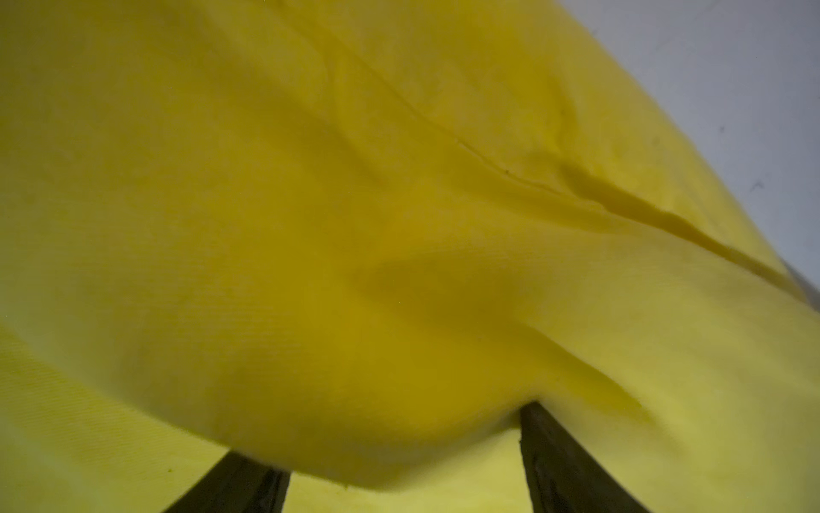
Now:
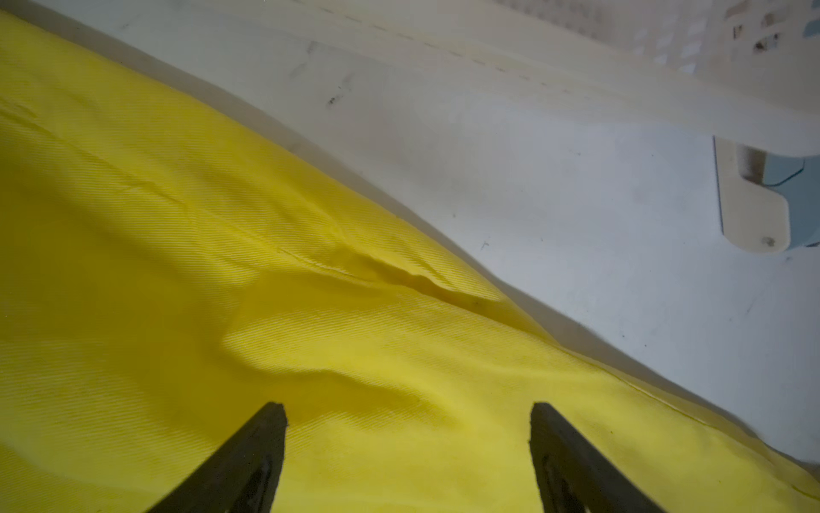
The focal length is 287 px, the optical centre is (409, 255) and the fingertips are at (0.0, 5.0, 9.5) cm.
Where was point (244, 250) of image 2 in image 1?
[402, 135]
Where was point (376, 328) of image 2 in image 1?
[636, 283]
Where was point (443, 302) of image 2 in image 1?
[725, 260]
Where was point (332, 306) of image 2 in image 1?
[553, 241]
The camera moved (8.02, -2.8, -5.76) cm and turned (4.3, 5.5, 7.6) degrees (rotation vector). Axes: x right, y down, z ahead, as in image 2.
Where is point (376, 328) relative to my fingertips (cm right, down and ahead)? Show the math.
In image 1: (636, 283)
Lens distortion: small
Corrected for the turn = (636, 283) rotated by (-4.3, -5.5, -7.6) degrees = (598, 275)
Shift in x = 598 - 376 = 222 px
Pixels from centre = 598 - 409 = 189 px
Depth = (focal length × move right - pixels from centre × move ahead) / shift = (287 × 8.02 - 189 × (-5.76)) / 222 = (2301.74 - (-1088.64)) / 222 = 3390.38 / 222 = 15.3 cm
Right of the camera ≈ -1.7 cm
Down from the camera ≈ 3.6 cm
From the fingertips = (right, down, depth) - fingertips = (-1.7, 3.6, 15.3) - (0.0, 5.0, 9.5) = (-1.7, -1.4, 5.8) cm
If I closed now, would that point be between the fingertips? no
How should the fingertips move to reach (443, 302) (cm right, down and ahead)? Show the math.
In image 1: (725, 260)
Lens distortion: small
Corrected for the turn = (725, 260) rotated by (-4.3, -5.5, -7.6) degrees = (669, 244)
Shift in x = 669 - 443 = 226 px
Pixels from centre = 669 - 409 = 260 px
Depth = (focal length × move right - pixels from centre × move ahead) / shift = (287 × 8.02 - 260 × (-5.76)) / 226 = (2301.74 - (-1497.6)) / 226 = 3799.34 / 226 = 16.8 cm
Right of the camera ≈ 2.0 cm
Down from the camera ≈ 2.6 cm
From the fingertips = (right, down, depth) - fingertips = (2.0, 2.6, 16.8) - (0.0, 5.0, 9.5) = (2.0, -2.4, 7.3) cm
If I closed now, would that point be between the fingertips? no
